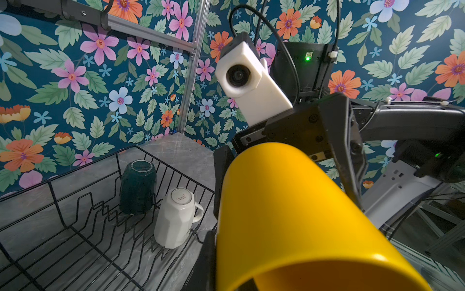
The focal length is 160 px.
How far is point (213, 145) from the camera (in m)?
0.915
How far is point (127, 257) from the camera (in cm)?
35.1
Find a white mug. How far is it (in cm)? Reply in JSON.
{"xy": [176, 218], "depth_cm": 33.7}
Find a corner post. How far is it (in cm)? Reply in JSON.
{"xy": [191, 82], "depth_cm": 82.6}
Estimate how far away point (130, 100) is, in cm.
59.3
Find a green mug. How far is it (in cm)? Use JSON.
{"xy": [137, 185], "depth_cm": 37.9}
